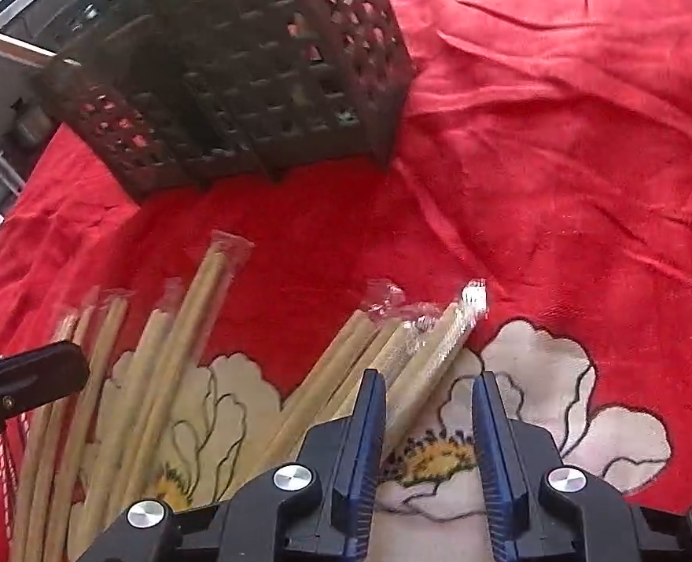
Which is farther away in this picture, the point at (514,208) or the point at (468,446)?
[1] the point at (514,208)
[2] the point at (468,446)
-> [1] the point at (514,208)
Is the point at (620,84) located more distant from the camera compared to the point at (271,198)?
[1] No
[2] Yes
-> [1] No
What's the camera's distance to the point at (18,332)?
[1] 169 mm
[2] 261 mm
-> [2] 261 mm
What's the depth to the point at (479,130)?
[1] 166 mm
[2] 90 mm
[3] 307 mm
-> [1] 166 mm
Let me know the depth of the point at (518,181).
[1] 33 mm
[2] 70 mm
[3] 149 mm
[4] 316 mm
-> [3] 149 mm
